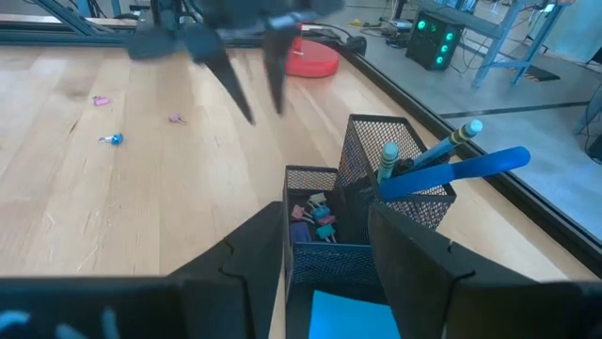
Give a pixel on a pencil, and its distance along the optical axis in cm.
Answer:
[388, 162], 20.7 centimetres
distance camera pixel [292, 277]
(Unit: cm)
Answer:
23.5 centimetres.
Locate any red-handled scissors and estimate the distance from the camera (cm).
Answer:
Not in view.
